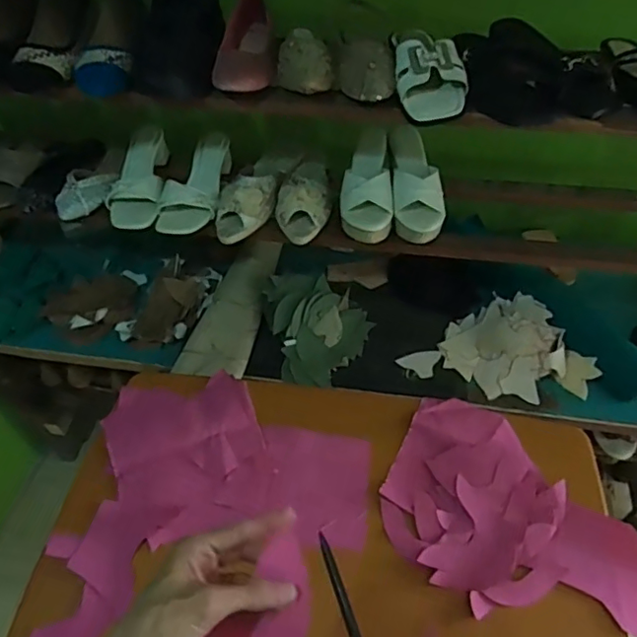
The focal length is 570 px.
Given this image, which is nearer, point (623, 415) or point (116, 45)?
point (116, 45)

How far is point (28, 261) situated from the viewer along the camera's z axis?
1257mm

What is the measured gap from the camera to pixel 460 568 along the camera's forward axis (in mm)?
725

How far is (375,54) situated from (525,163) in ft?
1.368

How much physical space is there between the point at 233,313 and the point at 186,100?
0.416 meters

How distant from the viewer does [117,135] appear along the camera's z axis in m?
1.089

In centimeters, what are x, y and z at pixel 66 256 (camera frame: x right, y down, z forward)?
(-55.8, -13.6, 126.6)

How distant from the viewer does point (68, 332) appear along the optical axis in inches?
44.14

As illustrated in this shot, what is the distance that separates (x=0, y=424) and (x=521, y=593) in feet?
3.900

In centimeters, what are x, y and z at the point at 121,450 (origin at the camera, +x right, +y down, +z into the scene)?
(-28.8, 19.3, 83.8)

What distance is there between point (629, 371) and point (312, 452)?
1.887 feet

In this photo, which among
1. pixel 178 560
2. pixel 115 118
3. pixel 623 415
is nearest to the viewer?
pixel 178 560

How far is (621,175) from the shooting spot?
44.80 inches

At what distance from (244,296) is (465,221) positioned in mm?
527

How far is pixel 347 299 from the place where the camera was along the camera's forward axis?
1112 millimetres

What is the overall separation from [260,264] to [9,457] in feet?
2.713

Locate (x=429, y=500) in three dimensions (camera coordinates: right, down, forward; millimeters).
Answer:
(152, 249, 783)

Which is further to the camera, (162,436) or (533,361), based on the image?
(533,361)

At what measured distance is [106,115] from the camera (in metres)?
1.098

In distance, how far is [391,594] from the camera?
0.703m

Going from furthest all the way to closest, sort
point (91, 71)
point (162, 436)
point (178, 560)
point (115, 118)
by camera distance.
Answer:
point (115, 118) > point (162, 436) > point (91, 71) > point (178, 560)

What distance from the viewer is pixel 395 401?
0.896 metres

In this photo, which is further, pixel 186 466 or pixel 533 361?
pixel 533 361
